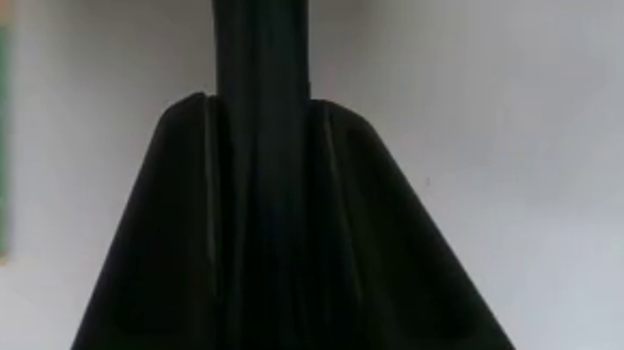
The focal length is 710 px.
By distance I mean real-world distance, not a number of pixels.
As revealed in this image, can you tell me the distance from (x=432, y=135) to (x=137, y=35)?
0.090m

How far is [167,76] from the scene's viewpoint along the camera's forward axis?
20.2 cm

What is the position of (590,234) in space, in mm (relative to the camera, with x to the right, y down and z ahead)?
(79, 17, 216)

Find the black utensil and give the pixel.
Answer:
[247, 14]

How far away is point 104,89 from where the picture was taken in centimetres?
20.1

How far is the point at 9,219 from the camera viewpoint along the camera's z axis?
20.5 cm

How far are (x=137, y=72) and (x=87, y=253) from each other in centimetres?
5.7

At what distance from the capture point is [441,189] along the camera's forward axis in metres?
0.211

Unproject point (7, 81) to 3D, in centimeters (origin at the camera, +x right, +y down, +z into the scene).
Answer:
(-9.1, -2.8, 19.9)

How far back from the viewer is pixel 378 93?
20.5 cm

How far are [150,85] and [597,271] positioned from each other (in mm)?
141

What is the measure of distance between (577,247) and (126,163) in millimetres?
134

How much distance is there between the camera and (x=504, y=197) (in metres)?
0.213

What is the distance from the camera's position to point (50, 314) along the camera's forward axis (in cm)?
21.1

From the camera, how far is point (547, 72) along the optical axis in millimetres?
207
